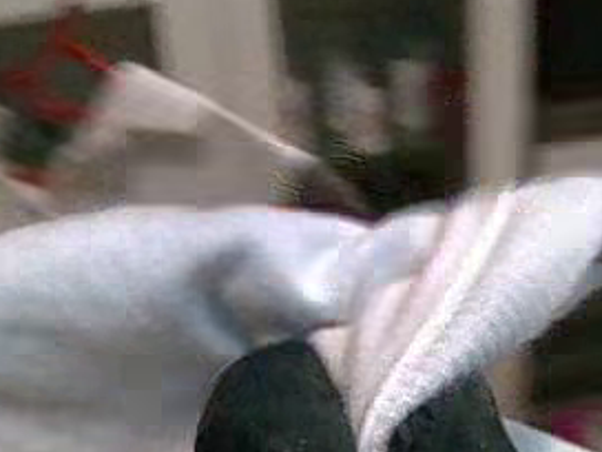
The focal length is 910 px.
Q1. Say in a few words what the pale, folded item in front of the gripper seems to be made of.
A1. Soft fabric

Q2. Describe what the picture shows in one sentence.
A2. Two dark gripper fingertips are at a bunched-up piece of pale cloth, with a blurry background of light and dark shapes and a bit of red.

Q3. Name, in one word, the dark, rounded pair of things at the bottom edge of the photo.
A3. Gripper

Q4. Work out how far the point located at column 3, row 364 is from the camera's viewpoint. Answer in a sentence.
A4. The camera is 10.5 cm from the point located at column 3, row 364.

